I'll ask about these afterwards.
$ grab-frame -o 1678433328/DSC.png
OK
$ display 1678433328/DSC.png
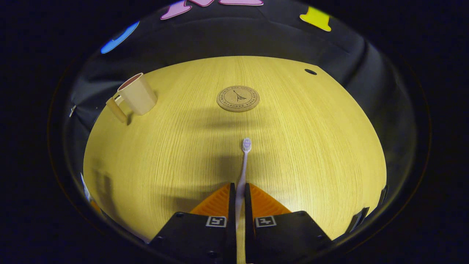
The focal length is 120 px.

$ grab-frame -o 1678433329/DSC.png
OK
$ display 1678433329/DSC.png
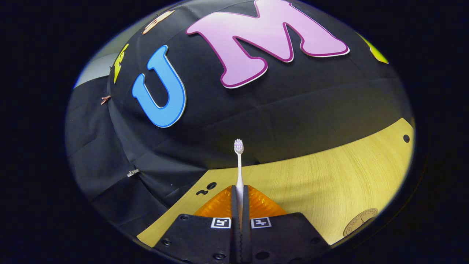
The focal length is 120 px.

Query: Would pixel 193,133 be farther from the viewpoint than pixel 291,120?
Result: Yep
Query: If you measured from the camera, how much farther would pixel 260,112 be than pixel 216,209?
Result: About 219 mm
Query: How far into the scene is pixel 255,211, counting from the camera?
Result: About 78 mm
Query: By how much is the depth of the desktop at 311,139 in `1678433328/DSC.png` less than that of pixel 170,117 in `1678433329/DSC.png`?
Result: 192 mm
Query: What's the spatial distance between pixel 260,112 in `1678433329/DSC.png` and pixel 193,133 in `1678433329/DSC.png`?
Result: About 256 mm
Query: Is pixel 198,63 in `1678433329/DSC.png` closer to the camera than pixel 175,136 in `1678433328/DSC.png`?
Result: Nope
